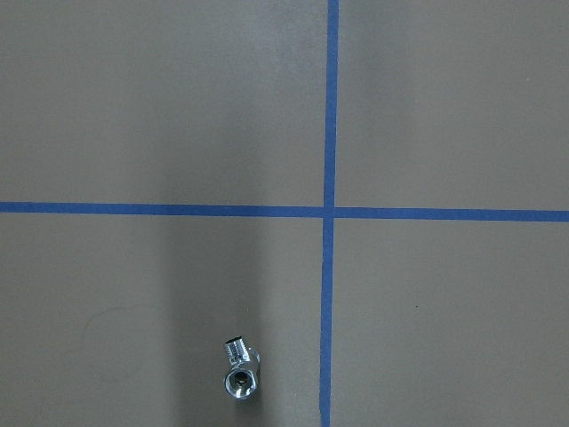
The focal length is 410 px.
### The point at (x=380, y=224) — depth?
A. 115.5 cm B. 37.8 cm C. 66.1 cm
B

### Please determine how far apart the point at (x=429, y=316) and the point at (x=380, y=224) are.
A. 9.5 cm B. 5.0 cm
A

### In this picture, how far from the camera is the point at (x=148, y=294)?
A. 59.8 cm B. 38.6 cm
B

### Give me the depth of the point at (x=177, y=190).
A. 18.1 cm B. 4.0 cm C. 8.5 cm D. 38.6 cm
D

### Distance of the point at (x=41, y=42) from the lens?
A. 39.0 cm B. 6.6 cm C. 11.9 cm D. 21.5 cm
A

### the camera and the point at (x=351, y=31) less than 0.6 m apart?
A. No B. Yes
B

